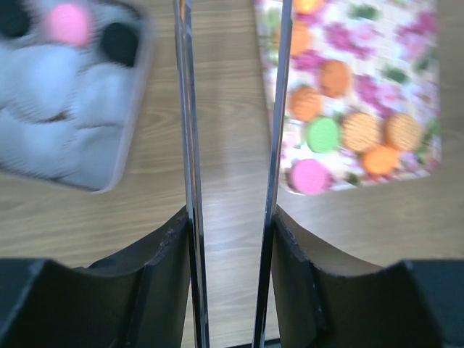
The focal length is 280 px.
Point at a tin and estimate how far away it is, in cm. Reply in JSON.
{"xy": [134, 109], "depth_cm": 31.6}
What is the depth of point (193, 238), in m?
0.130
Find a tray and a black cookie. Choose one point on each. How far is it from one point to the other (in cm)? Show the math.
Tray: pixel (413, 65), depth ≈ 35.5 cm
Black cookie: pixel (119, 42), depth ≈ 29.0 cm
Difference in the image plane ≈ 34.5 cm
Depth difference = 35.5 - 29.0 = 6.5 cm
Total distance = √(difference in the image plane² + depth difference²) = √(34.5² + 6.5²) = 35.1 cm
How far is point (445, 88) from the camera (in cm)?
36.9
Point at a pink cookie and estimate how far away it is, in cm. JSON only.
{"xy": [67, 22], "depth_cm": 27.8}
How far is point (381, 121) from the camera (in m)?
0.357
